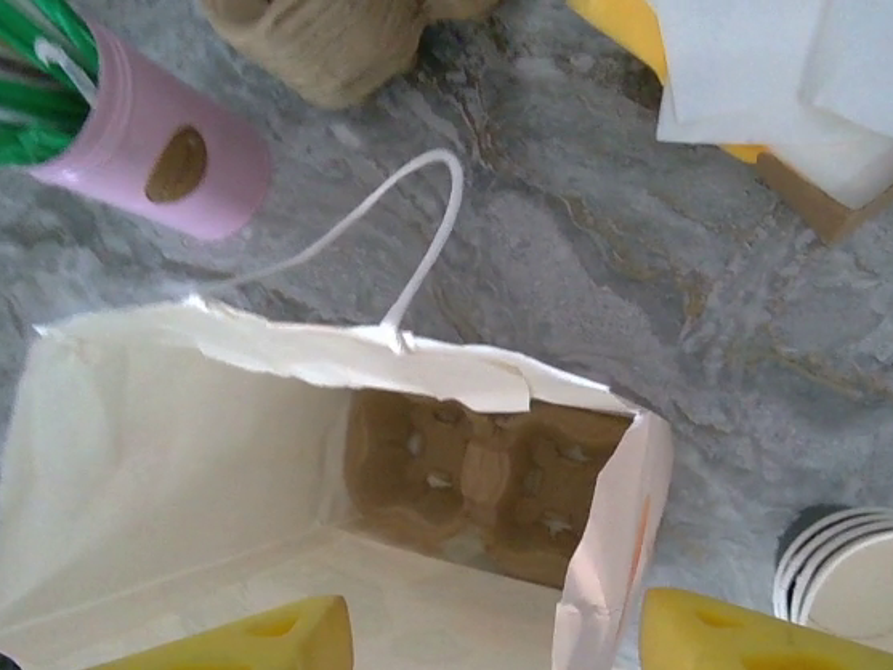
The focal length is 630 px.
Must the end effector translate rightward to align with the paper bag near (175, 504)? Reply YES or NO. Answer: NO
How far does the arm still need to advance before the fingertips are even with the paper bag? Answer: 159 mm
